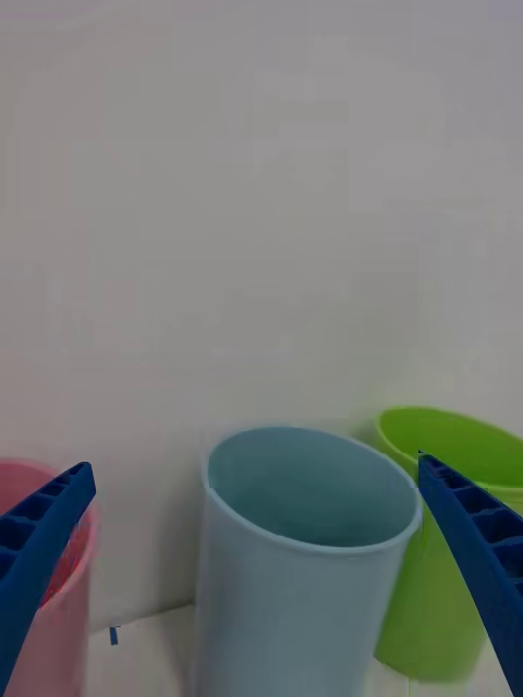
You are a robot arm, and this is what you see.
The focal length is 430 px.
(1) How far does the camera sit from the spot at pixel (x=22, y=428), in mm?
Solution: 326 millimetres
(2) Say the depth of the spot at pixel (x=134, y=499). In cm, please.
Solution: 38.8 centimetres
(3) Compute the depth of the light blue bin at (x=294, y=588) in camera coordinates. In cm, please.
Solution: 26.2 centimetres
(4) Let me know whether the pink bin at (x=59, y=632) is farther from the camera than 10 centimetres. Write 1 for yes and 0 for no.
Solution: 1
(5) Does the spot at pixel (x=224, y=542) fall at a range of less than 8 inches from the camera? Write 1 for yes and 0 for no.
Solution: 0
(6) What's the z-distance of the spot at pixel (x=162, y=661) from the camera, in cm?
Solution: 39.7 centimetres
